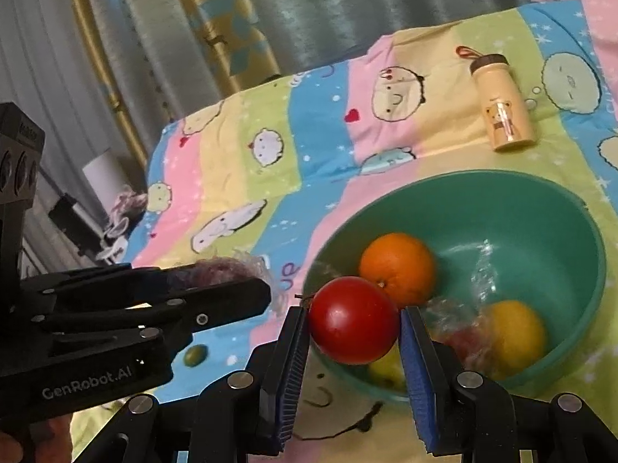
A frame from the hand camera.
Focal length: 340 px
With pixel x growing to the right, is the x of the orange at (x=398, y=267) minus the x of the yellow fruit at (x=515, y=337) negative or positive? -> negative
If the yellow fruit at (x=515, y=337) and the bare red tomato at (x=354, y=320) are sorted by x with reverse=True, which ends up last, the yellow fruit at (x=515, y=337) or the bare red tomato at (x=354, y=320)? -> the bare red tomato
